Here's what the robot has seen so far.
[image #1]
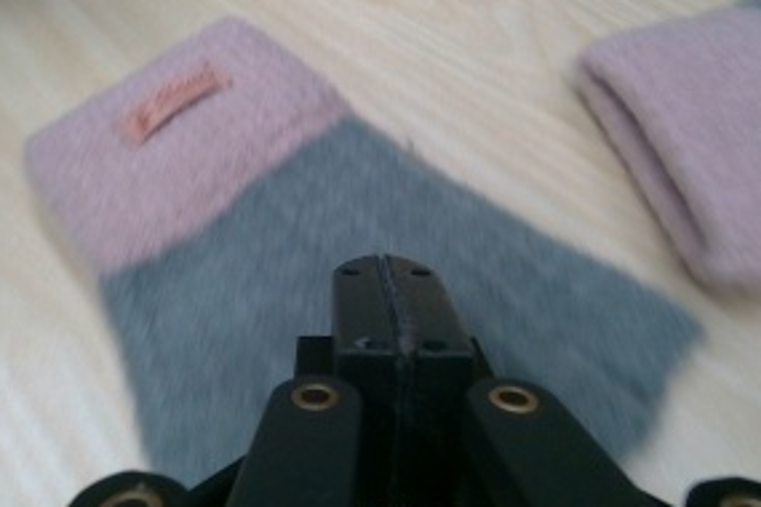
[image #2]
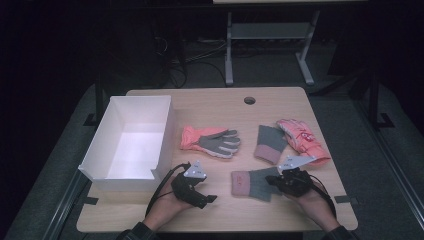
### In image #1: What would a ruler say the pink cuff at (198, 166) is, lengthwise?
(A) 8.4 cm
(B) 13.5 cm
A

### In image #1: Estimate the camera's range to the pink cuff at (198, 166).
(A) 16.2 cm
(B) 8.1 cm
A

